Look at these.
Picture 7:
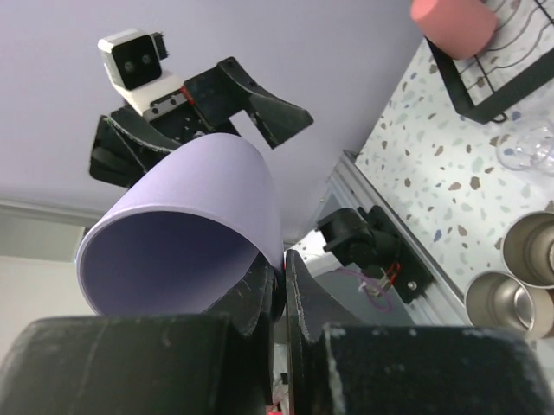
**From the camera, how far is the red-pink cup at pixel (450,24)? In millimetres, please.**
About 469 millimeters from the camera.

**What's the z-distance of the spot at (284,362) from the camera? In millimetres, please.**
Approximately 889 millimeters.

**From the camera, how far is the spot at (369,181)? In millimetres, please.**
722 millimeters, roughly.

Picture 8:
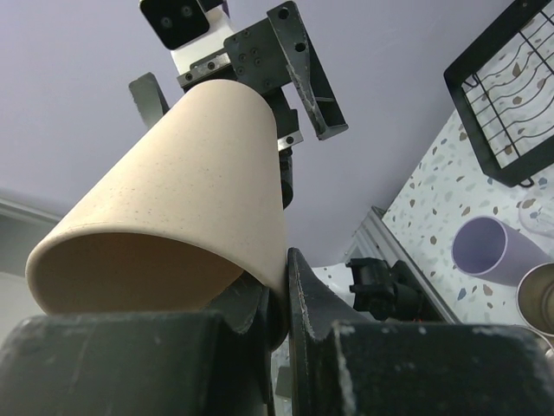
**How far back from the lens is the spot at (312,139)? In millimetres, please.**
Its depth is about 743 millimeters.

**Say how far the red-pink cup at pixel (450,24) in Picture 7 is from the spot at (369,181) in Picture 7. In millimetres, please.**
Approximately 323 millimeters.

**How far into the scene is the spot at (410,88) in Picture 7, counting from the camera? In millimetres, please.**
About 658 millimeters from the camera.

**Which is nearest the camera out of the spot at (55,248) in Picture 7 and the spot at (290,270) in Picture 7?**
The spot at (290,270) in Picture 7 is the nearer one.

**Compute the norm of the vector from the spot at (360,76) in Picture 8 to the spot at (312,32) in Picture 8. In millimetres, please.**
Best guess: 131 millimeters.

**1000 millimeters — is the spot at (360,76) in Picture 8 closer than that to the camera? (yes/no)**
yes

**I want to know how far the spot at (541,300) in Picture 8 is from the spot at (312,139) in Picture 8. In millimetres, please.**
roughly 500 millimeters

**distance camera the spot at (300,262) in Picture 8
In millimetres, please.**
The spot at (300,262) in Picture 8 sits about 120 millimeters away.

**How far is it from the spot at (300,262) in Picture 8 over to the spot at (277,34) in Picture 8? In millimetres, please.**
About 184 millimeters, straight-line.

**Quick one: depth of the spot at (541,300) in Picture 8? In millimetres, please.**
It's 383 millimeters away.

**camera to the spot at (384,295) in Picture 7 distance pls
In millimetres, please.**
It's roughly 622 millimeters from the lens.

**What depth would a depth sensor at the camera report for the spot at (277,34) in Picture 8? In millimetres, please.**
About 237 millimeters.

